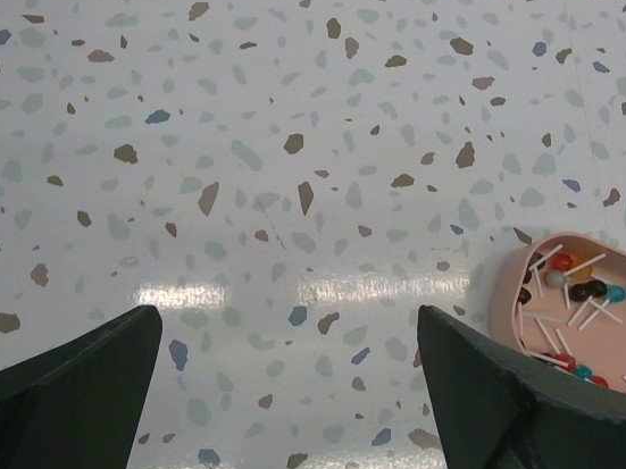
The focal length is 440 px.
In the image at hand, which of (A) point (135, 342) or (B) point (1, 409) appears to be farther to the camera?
(A) point (135, 342)

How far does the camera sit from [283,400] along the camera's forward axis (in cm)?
30.9

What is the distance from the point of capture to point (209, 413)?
0.304 m

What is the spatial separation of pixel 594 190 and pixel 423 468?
261mm

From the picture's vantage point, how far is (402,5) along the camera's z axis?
392 millimetres

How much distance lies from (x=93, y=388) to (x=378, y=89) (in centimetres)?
33.0

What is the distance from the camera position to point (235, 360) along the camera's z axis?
0.313 metres

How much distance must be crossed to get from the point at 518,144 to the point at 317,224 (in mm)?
183

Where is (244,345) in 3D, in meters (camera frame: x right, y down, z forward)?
(-0.049, 0.080, 0.316)

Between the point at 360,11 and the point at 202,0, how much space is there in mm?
136

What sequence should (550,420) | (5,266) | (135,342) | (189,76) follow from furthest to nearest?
1. (189,76)
2. (5,266)
3. (135,342)
4. (550,420)

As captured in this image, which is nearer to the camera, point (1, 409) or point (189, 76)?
point (1, 409)

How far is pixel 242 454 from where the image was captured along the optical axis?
0.299 m

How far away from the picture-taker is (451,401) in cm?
11.4

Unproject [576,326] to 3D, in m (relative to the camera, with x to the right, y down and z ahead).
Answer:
(0.199, 0.069, 0.331)

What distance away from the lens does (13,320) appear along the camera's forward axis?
1.012 feet

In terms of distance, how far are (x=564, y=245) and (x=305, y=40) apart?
0.263 meters

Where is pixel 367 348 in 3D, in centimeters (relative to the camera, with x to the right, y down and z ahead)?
(4.0, 8.3, 32.2)

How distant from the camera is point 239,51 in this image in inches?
14.55

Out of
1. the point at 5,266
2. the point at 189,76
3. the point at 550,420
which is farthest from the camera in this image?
the point at 189,76

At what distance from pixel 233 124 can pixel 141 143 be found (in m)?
0.073

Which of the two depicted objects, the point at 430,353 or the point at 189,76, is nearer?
the point at 430,353

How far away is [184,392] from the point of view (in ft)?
1.003
